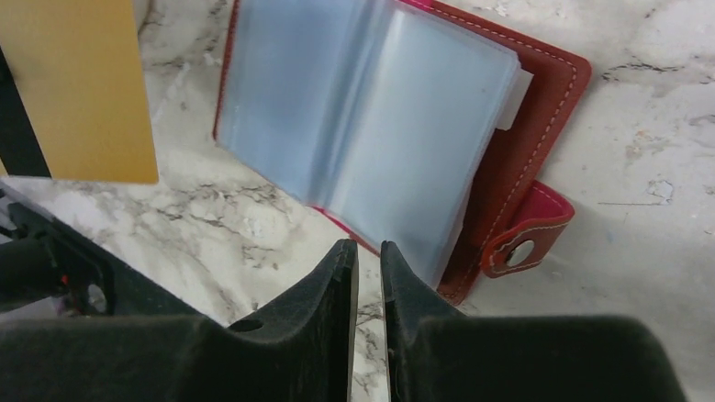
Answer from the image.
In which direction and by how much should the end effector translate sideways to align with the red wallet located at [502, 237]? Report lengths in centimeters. 3.7 to the right
